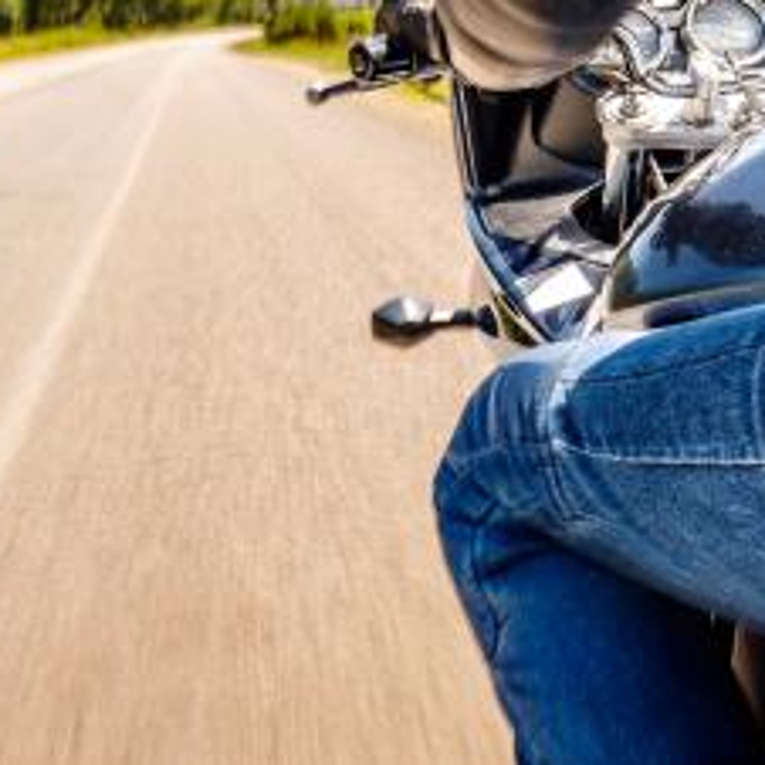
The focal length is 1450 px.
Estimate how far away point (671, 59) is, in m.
0.95
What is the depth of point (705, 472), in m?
0.52
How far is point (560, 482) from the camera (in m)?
0.56
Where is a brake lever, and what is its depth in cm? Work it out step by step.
Position in the image: (370, 82)
Edges: (306, 96), (445, 69)
Span in the image = √((445 − 306)² + (96 − 69)²) = 142 px
Real span ≈ 10.0 cm
Distance = focal length × real span ÷ span in the image = 1450 × 10.0 ÷ 142 = 102.1 cm
